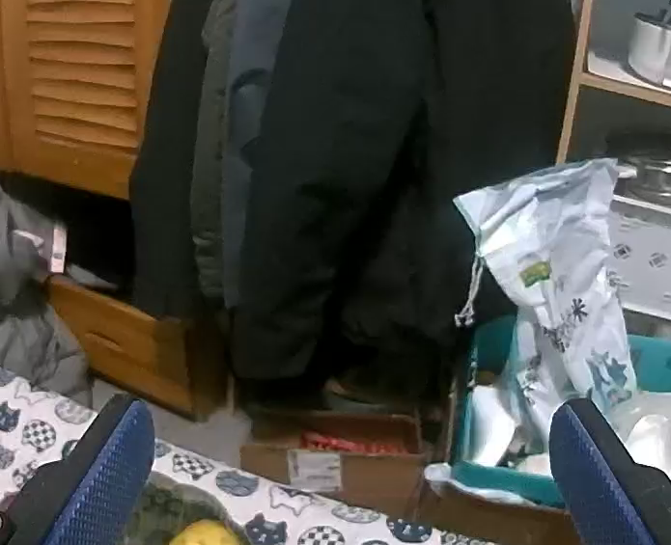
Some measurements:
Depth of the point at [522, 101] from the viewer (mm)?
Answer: 714
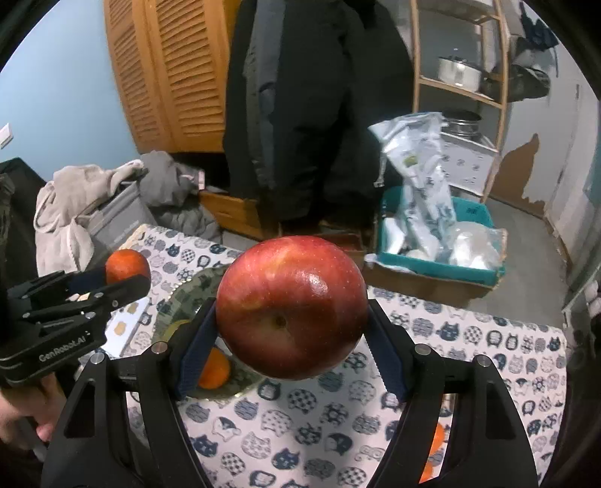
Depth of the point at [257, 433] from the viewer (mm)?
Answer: 232
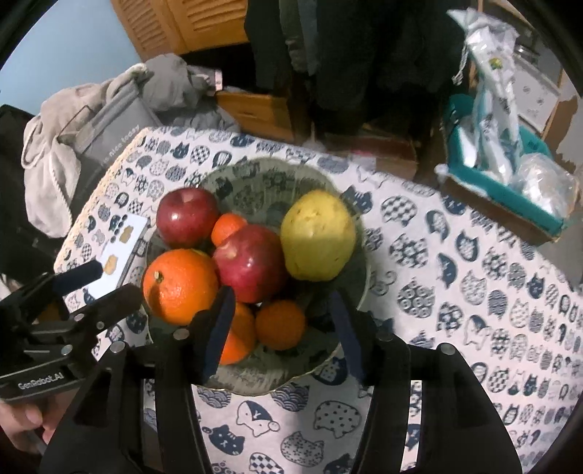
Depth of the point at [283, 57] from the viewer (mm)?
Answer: 390
